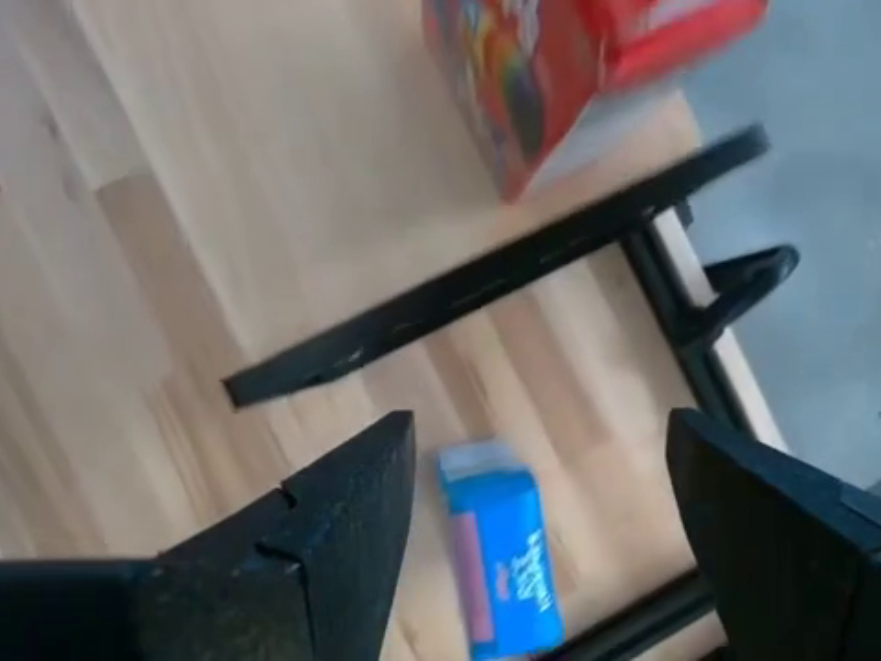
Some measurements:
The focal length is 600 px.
Operator: what depth is the red box at column 560, row 65 at
Answer in centimeters. Digits only.
Robot: 12.7
Operator: what depth is the blue cereal box at column 487, row 480 at
Answer in centimeters. Digits only.
Robot: 26.1
Operator: Which way must you shift to be aligned with the blue cereal box at column 487, row 480: left or right?
Robot: left
Operator: Before grasping the red box at column 560, row 65, what lateral and vertical alignment move is needed (centimeters)?
Robot: 0.4 right, 6.4 up
Operator: Using the camera on my hand, how far up or down is the blue cereal box at column 487, row 480 from where I point (centimeters)?
Robot: 9.7 down
